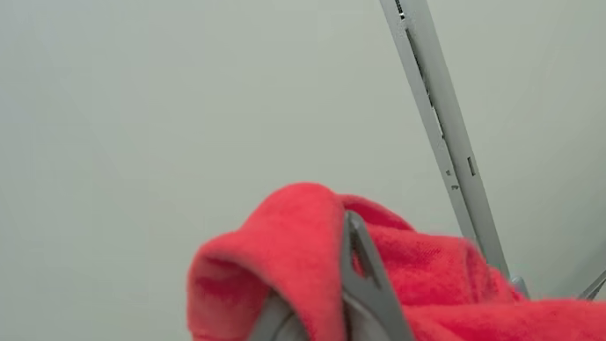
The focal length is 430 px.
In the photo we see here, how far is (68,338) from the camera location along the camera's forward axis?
18.37 inches

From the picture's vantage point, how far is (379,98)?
0.655 meters

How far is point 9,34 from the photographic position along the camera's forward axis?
438mm

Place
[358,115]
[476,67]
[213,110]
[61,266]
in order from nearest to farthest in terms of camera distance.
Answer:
[61,266] < [213,110] < [358,115] < [476,67]

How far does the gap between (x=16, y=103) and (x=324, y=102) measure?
364 mm

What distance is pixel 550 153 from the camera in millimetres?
831

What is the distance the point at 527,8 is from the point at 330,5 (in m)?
0.424

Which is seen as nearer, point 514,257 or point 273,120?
point 273,120

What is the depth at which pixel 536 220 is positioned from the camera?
82.0 centimetres

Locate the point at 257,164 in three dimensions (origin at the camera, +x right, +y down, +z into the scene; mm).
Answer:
(-59, -7, 567)

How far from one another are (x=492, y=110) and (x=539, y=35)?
0.191 meters

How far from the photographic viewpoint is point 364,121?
2.111 ft

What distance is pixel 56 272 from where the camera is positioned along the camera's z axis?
1.517 ft

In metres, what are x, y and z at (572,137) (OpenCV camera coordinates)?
(0.553, -0.068, 0.861)

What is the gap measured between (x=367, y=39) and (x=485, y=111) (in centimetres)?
26.8

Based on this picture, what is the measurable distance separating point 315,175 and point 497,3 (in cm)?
47.1

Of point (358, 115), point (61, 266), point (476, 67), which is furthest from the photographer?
point (476, 67)

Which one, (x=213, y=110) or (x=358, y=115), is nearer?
(x=213, y=110)

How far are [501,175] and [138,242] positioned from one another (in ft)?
2.049

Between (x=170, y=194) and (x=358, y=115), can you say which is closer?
(x=170, y=194)

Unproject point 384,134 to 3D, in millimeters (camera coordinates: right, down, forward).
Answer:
(126, -55, 660)

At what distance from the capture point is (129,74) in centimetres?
49.6

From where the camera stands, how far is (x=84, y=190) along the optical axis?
0.475 meters
